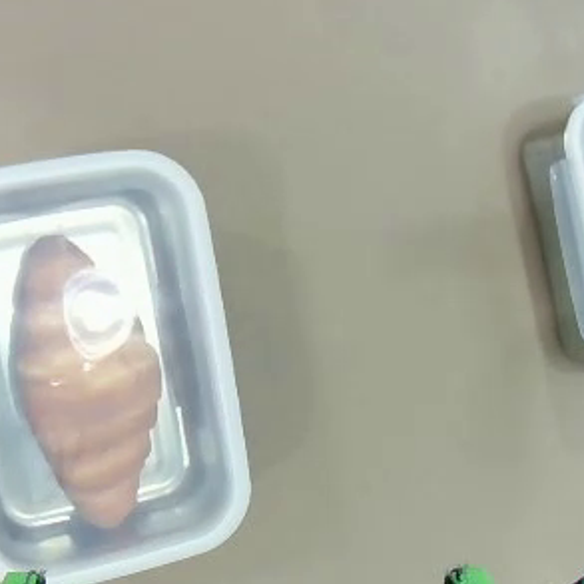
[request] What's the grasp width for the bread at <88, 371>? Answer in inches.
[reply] Approx. 2.9 in.
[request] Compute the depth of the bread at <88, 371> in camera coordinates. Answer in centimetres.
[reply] Approx. 36.7 cm.
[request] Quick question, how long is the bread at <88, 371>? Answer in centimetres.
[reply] Approx. 13.4 cm.
